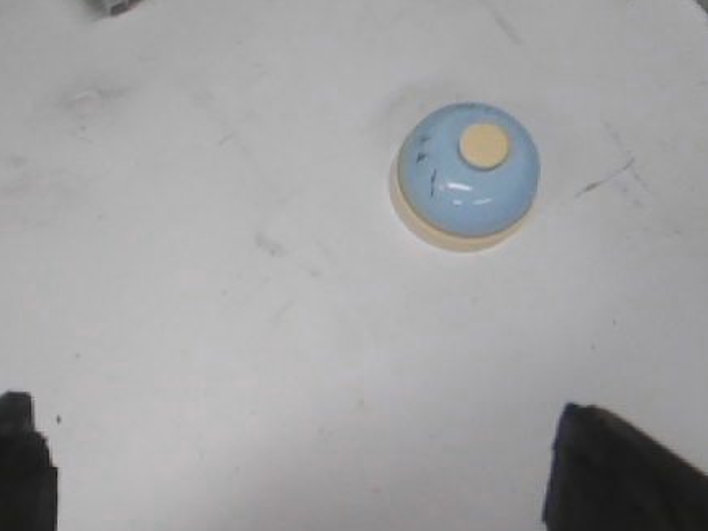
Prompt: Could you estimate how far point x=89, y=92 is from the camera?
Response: 35.8 centimeters

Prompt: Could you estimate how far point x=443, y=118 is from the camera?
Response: 33.5 centimeters

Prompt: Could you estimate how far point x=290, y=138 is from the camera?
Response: 36.2 centimeters

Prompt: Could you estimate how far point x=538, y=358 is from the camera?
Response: 34.3 centimeters

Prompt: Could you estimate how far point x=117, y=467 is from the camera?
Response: 31.1 centimeters

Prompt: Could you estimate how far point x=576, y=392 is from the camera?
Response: 34.1 centimeters

